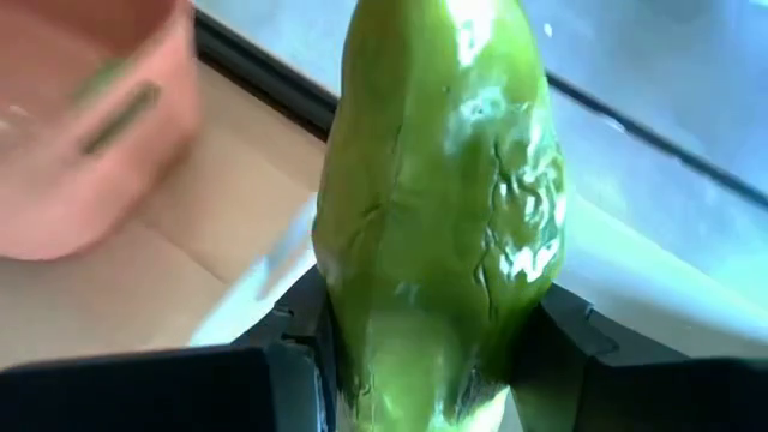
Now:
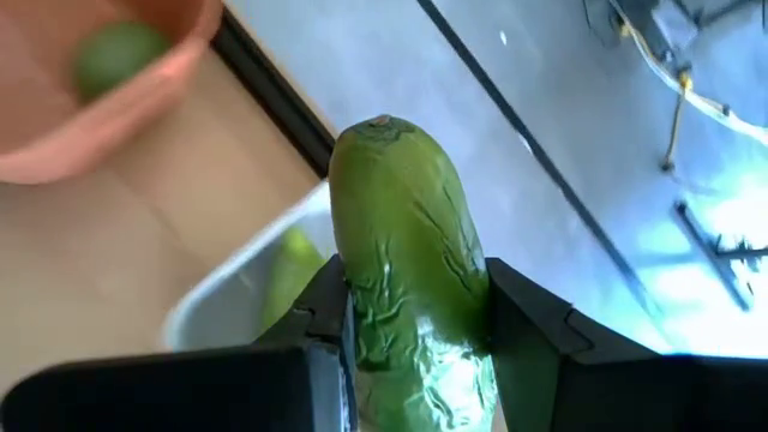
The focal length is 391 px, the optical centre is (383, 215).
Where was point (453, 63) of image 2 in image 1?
hidden
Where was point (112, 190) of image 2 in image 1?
[143, 243]
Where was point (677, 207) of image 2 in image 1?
out of view
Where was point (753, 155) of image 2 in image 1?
out of view
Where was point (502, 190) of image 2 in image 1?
[604, 179]
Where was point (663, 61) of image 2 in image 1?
out of view
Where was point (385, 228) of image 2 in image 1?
moved
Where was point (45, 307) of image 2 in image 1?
hidden
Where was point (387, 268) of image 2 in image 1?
moved
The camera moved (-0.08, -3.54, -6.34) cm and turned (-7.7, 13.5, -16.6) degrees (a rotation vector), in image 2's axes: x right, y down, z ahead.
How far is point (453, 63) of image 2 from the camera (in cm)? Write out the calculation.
Match in image 1: hidden, so can't triangulate
Depth ≈ 154.5 cm
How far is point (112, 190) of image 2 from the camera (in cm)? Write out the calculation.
Match in image 1: (143, 243)
Lens distortion: small
Corrected for the turn = (143, 243) rotated by (7.7, -13.5, 16.6) degrees = (-1, 91)
Shift in x = -1 - 112 = -113 px
Pixels from centre = -1 - 383 = -384 px
Depth = (focal length · move right - pixels from centre · move ahead) / shift = (391 · (-0.08) - (-384) · (-6.34)) / (-113) = (-31.28 - 2434.56) / (-113) = -2465.84 / (-113) = 21.8 cm
